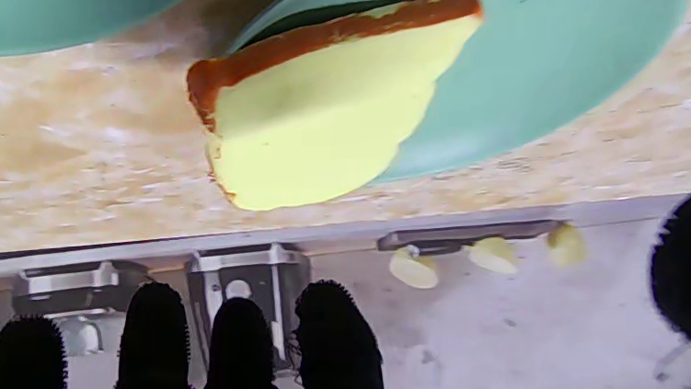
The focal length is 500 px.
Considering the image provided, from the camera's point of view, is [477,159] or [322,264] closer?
[477,159]

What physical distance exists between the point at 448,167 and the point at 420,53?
0.121 metres

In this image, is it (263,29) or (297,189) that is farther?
(297,189)

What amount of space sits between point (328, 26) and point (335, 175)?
108 millimetres

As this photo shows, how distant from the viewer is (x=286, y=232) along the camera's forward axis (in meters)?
0.441

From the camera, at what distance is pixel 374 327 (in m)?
0.451

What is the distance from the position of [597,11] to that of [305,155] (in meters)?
0.127

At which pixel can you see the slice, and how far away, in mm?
(320,116), 210 mm

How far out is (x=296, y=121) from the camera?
0.674 feet

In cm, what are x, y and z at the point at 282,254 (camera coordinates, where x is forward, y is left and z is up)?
(43.7, 5.7, -5.3)

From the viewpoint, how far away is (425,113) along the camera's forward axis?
0.260 metres

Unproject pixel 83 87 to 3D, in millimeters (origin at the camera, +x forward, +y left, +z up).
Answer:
(202, 110, 45)

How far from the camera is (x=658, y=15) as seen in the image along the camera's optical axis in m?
0.202

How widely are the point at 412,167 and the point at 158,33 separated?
168mm

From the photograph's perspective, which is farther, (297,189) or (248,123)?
(297,189)

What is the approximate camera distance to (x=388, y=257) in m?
0.478

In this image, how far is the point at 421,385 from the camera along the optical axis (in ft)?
1.467

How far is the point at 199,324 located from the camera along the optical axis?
1.303 ft
